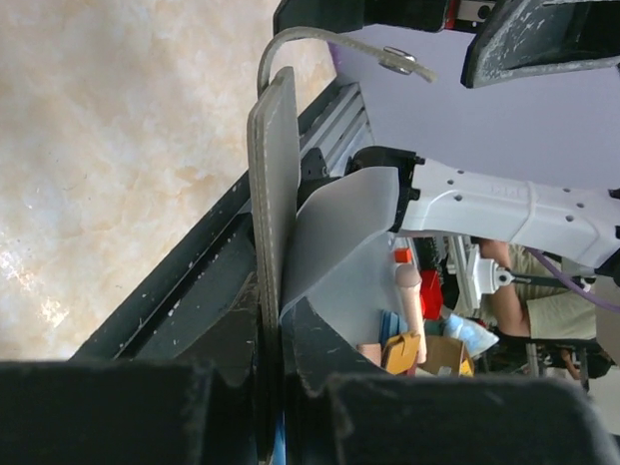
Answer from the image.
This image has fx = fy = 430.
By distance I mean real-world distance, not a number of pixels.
Please estimate how far point [160, 253] lies from point [36, 52].
=> Straight line: 0.172 meters.
Need depth of point [182, 262] from the camera.
=> Looks like 0.381 meters.
Estimate the camera's range to point [36, 52].
=> Maybe 0.267 meters.
Where along the depth axis is point [160, 253], counting from the camera?
=> Depth: 0.356 meters.
Guess how far point [177, 64] is from the lens.
=> That's 0.380 meters.
Which one is deeper in the image, point [569, 130] or point [173, 120]?
=> That would be point [569, 130].
What's the z-distance of point [430, 137] from the camera?
=> I'd say 0.771 meters.
